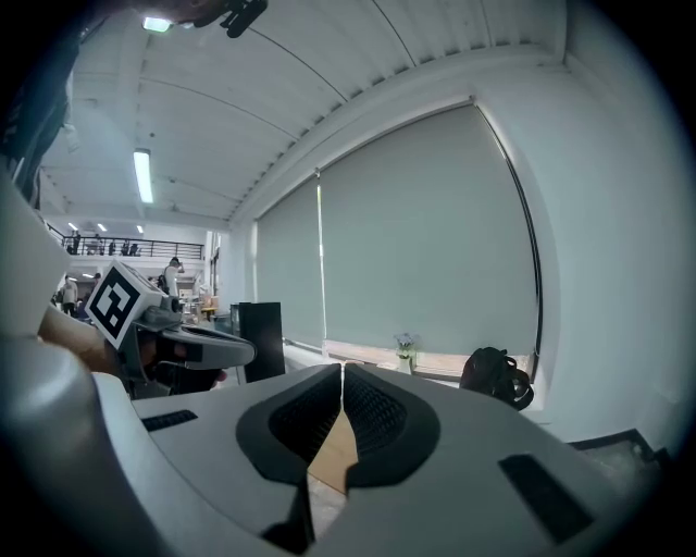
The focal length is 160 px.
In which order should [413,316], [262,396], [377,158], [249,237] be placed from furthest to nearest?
[249,237]
[377,158]
[413,316]
[262,396]

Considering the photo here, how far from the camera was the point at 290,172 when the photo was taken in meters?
1.829

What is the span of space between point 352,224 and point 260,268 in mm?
1937

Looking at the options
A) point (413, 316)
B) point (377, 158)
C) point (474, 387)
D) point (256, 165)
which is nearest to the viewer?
point (474, 387)

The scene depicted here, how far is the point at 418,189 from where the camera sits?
1084 millimetres

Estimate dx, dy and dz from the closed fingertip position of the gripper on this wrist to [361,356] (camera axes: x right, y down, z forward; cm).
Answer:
(17.4, 70.5, 148.1)

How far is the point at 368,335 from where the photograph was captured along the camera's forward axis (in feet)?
4.462

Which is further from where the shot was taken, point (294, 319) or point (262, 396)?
point (294, 319)

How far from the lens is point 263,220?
2595mm

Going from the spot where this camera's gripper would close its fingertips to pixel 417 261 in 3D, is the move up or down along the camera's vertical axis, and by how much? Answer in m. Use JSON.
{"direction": "up", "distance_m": 0.200}

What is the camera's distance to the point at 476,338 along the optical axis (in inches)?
33.94

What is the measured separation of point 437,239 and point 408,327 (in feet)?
2.187

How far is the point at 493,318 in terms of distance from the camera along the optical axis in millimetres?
807

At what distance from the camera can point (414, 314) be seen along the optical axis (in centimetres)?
112.5

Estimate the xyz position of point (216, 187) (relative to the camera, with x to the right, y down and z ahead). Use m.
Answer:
(-2.087, -1.539, 2.050)

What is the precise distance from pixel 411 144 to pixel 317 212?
3.804 feet

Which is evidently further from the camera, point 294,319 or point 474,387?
point 294,319

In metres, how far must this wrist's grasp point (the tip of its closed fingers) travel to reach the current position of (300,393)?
0.043

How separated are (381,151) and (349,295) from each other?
136.1cm

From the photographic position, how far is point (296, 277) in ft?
6.473

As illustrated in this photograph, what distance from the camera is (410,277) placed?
1.147 meters

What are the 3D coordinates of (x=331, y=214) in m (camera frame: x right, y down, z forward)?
(-0.146, -0.695, 1.620)

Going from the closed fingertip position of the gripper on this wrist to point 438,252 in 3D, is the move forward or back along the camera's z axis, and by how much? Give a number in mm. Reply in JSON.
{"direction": "forward", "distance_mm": 917}

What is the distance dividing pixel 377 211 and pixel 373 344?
1.116m

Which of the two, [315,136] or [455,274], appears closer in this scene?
[455,274]

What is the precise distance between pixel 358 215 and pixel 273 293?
1.683 metres

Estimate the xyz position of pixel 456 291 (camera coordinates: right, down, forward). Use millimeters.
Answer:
(728, 58, 957)
